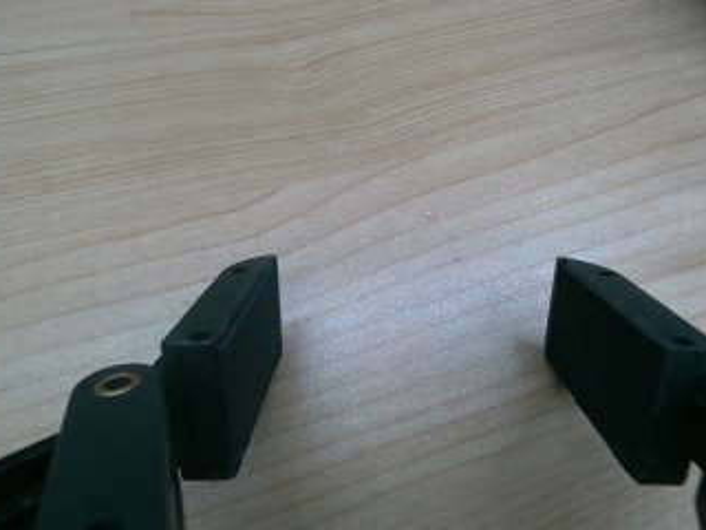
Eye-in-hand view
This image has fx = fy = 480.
Prompt: how far away is the point at (36,113) from the camera in this shot
I need it in centimetres.
Response: 15.4

Prompt: From the camera, how far is the point at (623,453)? I need it in centimetres.
Response: 7.2

Prompt: how far away is the point at (462,356) from the camera in this shot
I need it in centimetres.
Response: 11.3

Prompt: Does the point at (475,425) sit beyond the 20 cm mark from the camera?
Response: No

Prompt: Kindly provide the distance between the point at (475,425) and the point at (36,113). I need it in centimetres.
Response: 16.0

Prompt: dist the point at (107,171) to the point at (140,184)? I need it in centimetres.
Response: 1.2

Prompt: Distance of the point at (625,321) from the lens? I need it in centimetres.
Response: 7.1

